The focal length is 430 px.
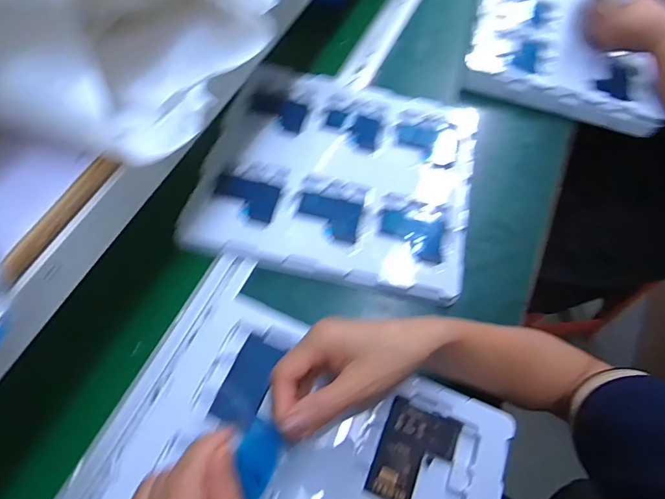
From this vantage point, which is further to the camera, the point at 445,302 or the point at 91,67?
the point at 445,302

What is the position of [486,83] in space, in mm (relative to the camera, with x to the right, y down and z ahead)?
(218, -236, 598)

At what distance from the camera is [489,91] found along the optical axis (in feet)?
1.964

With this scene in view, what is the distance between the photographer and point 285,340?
0.387m

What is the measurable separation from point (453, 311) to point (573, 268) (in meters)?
0.371

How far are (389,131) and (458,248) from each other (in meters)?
0.183

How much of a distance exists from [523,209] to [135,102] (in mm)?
451

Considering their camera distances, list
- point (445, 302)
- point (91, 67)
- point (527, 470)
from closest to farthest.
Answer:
point (91, 67)
point (445, 302)
point (527, 470)

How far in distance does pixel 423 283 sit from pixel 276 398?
0.760ft

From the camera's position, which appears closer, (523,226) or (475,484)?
(475,484)

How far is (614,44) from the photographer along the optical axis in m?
0.610

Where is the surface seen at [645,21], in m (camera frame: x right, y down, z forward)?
(0.418, -0.304, 0.556)

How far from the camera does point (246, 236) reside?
0.480 m

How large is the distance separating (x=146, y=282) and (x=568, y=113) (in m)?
0.609

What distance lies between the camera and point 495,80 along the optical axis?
0.597 m

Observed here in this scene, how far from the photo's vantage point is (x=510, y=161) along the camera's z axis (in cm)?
56.2

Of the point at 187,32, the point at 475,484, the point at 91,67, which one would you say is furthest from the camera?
the point at 475,484

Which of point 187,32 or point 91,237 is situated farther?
point 187,32

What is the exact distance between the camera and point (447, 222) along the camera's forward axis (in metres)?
0.509

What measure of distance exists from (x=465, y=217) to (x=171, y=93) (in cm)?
35.8

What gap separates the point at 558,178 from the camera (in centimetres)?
55.6

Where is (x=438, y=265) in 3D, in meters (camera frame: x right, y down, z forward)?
(0.121, 0.018, 0.482)

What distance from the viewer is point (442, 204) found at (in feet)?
1.695
